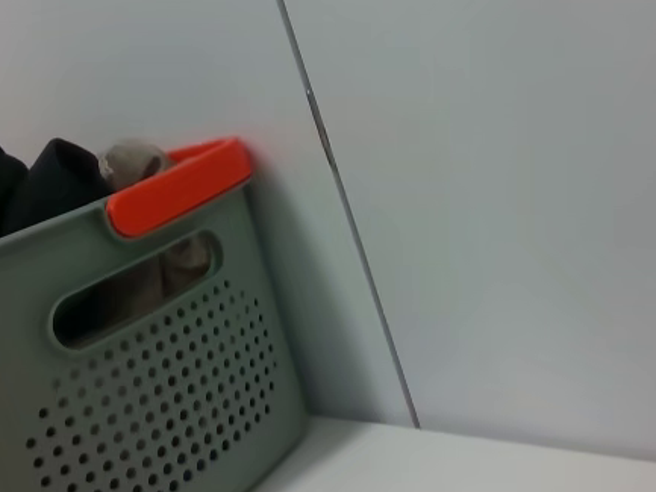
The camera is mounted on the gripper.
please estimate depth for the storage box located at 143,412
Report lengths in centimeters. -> 47.9 cm.
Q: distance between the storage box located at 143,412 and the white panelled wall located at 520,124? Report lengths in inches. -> 9.4 in.
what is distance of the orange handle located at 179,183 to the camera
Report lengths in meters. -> 0.486 m.
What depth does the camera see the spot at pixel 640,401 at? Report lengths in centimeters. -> 44.1 cm.
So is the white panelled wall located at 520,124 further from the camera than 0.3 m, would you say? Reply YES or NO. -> YES.
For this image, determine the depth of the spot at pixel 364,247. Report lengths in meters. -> 0.521 m.
